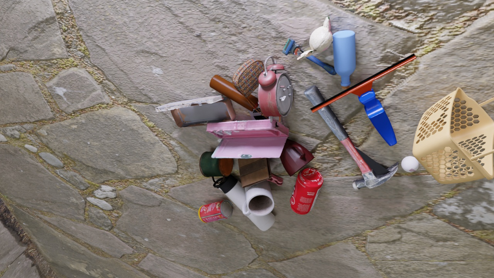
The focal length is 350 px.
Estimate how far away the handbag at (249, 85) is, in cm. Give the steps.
Opposite edges: (256, 59), (253, 115)
Real span ≈ 15.1 cm
Span in the image = sqrt((256 - 253)^2 + (115 - 59)^2) = 56 px
Depth = focal length * real span / span in the image = 350 * 15.1 / 56 = 94.4 cm
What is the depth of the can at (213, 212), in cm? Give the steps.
Opposite edges: (198, 215), (232, 207)
Real span ≈ 13.0 cm
Span in the image = sqrt((232 - 198)^2 + (215 - 207)^2) = 35 px
Depth = focal length * real span / span in the image = 350 * 13.0 / 35 = 130.0 cm
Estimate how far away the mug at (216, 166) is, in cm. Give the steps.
Opposite edges: (199, 164), (233, 164)
Real span ≈ 11.1 cm
Span in the image = 233 - 199 = 34 px
Depth = focal length * real span / span in the image = 350 * 11.1 / 34 = 114.3 cm
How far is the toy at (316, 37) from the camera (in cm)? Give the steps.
Opposite edges: (329, 17), (297, 59)
Real span ≈ 11.7 cm
Span in the image = sqrt((329 - 297)^2 + (59 - 17)^2) = 53 px
Depth = focal length * real span / span in the image = 350 * 11.7 / 53 = 77.3 cm
